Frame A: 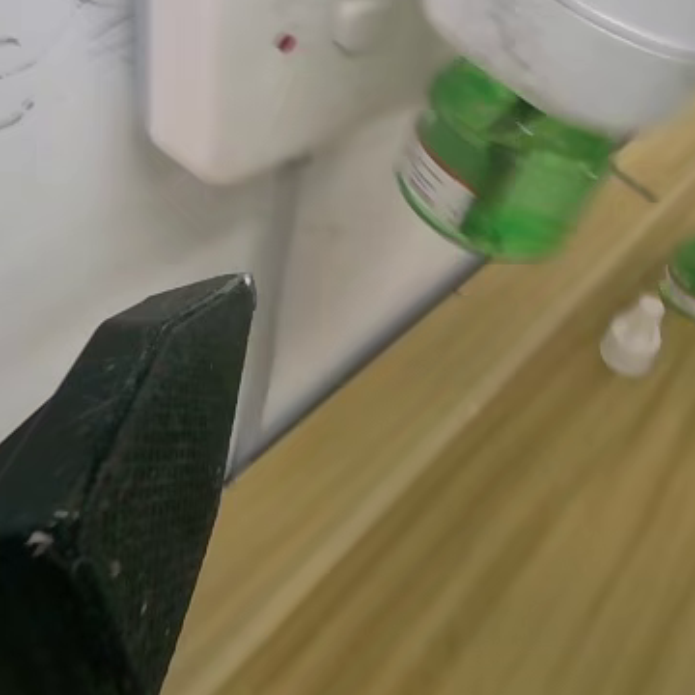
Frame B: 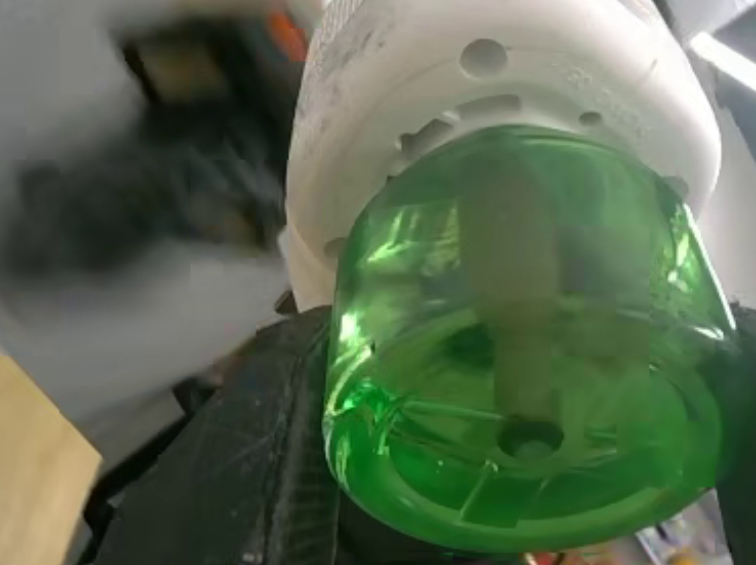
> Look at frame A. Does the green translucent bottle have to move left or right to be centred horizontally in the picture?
left
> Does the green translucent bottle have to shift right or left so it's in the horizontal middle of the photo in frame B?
left
